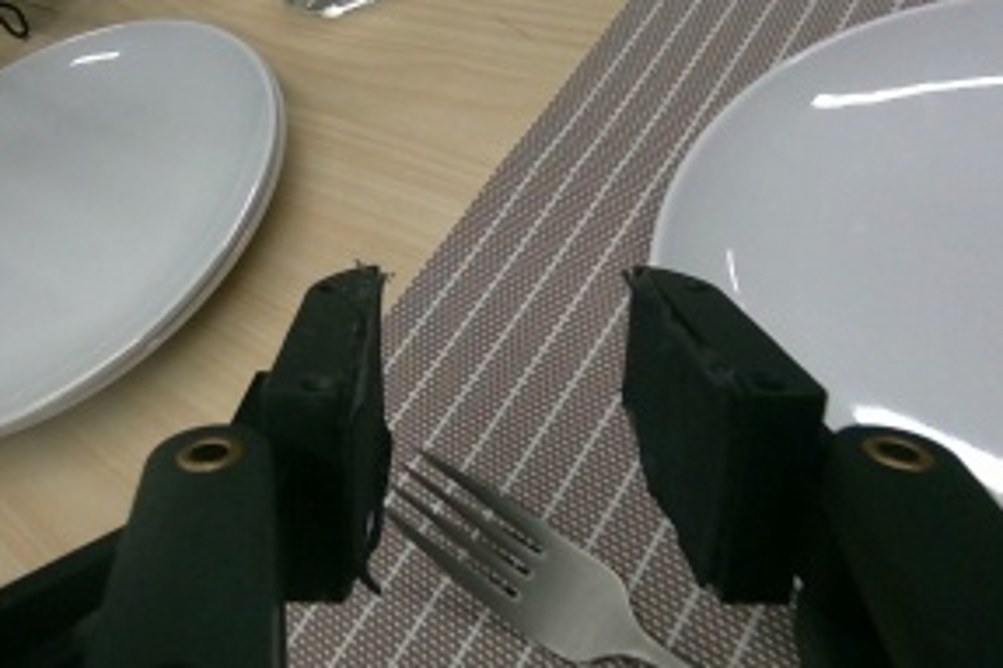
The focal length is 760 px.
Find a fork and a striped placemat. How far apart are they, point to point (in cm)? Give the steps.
Fork: at (546, 585), depth ≈ 18.0 cm
Striped placemat: at (504, 337), depth ≈ 22.2 cm
Gap in the image plane ≈ 5.6 cm
Depth gap = 22.2 − 18.0 = 4.2 cm
Straight-line distance = √(gap in the image plane² + depth gap²) = √(5.6² + 4.2²) = 7.0 cm
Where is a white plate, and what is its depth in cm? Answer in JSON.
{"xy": [40, 232], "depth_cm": 30.5}
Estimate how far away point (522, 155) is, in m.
0.261
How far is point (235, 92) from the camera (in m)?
0.299
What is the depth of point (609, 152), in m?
0.252
